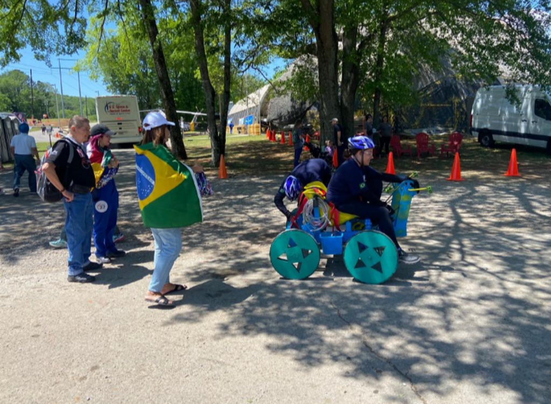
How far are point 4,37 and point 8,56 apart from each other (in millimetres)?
790

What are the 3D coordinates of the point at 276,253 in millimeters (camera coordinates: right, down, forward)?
(9, 572, 5410)

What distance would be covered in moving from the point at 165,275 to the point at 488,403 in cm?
304

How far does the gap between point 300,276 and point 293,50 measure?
1183 centimetres

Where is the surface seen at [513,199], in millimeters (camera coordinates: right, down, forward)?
(4629, -42, 9516)

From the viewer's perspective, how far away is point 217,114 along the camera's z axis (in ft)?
178

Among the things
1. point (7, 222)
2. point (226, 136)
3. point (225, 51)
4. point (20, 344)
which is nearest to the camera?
point (20, 344)

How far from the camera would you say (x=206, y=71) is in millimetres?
15281

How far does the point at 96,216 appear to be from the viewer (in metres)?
6.23

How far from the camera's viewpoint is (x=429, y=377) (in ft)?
11.3

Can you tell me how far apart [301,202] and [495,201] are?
552cm

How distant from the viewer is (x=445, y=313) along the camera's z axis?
14.6 feet

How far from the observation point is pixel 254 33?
13602 mm

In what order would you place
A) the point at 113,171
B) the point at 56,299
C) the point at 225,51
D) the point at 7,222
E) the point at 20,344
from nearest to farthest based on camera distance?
the point at 20,344 → the point at 56,299 → the point at 113,171 → the point at 7,222 → the point at 225,51

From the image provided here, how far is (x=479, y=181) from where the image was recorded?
11914mm

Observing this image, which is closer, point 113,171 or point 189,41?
point 113,171

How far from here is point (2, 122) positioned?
1873 centimetres

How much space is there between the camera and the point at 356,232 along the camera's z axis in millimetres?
5480

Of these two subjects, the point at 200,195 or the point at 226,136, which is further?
the point at 226,136

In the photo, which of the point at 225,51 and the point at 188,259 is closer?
the point at 188,259

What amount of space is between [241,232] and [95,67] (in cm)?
3518

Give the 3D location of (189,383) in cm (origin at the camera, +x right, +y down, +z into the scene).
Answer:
(-62, 129, 348)

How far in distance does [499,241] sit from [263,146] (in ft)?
60.5
